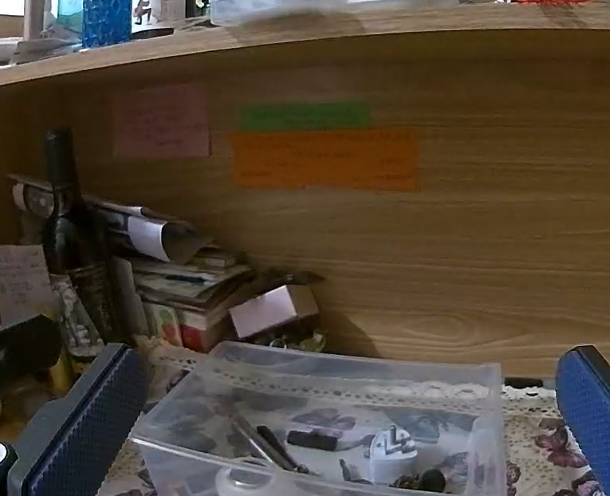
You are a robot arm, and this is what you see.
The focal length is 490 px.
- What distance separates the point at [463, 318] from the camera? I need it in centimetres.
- 50.5 centimetres
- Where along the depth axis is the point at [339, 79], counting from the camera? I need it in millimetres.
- 478 millimetres
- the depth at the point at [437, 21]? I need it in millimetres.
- 238 millimetres
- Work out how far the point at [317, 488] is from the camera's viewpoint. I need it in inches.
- 11.0 inches
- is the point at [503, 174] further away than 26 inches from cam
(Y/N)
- N
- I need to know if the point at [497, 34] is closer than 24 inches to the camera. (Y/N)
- Y
